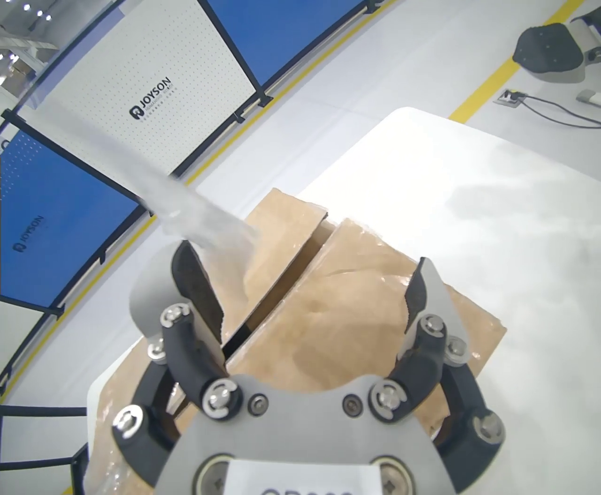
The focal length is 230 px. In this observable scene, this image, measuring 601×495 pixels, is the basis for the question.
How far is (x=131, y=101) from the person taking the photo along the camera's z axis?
5.264ft

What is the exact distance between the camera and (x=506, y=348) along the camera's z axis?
0.23 meters

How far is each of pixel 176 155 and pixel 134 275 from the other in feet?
3.65

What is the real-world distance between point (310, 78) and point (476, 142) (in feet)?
7.00

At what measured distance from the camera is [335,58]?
6.404ft

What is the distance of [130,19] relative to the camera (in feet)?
4.39

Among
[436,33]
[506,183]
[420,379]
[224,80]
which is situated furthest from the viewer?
[224,80]

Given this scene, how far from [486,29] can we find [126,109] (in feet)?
8.69

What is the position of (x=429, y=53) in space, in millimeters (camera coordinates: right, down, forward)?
(849, -1354, 1457)

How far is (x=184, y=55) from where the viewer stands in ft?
5.30

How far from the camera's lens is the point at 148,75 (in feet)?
5.16

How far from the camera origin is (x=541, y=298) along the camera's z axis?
23.4cm

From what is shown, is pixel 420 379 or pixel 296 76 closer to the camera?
pixel 420 379

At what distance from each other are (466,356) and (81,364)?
8.086 feet

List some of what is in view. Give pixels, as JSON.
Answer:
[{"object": "clear tape strip", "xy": [202, 216]}]

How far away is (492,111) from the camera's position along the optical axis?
1.05m

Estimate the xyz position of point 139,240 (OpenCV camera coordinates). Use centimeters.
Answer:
(-152.0, -6.6, 198.3)

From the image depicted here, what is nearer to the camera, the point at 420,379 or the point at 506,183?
the point at 420,379
